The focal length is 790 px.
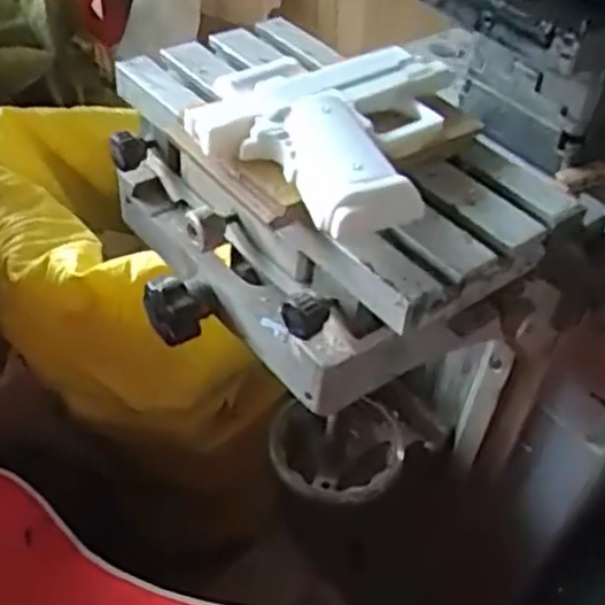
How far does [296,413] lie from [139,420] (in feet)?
0.548

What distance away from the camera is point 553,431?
1.988ft

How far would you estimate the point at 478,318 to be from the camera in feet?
1.307

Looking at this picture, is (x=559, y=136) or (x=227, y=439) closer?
(x=559, y=136)

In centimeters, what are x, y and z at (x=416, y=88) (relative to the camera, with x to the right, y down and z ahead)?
(5.7, -10.8, 40.5)

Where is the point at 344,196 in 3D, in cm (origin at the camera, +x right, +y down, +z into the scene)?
(1.7, -4.3, 32.3)

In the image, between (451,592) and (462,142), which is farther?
(451,592)

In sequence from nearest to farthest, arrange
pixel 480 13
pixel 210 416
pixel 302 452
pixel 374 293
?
pixel 374 293, pixel 480 13, pixel 302 452, pixel 210 416

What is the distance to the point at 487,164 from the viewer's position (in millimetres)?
404

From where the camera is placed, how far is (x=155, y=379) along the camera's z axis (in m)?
0.703

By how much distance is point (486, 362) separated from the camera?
1.984 ft

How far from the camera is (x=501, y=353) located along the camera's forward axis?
58.1 cm

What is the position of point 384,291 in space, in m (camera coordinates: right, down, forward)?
(0.034, -0.005, 0.332)

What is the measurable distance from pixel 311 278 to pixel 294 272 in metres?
0.012

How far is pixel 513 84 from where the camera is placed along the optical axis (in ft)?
1.686

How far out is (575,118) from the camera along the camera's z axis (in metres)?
0.490

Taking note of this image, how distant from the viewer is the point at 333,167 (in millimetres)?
342

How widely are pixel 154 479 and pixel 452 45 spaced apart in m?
0.534

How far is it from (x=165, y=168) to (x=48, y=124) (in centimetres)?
40.7

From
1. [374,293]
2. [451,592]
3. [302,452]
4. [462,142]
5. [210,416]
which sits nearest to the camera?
[374,293]

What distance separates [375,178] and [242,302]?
4.52 inches

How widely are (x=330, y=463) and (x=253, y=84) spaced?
0.361m

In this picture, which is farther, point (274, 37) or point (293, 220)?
point (274, 37)
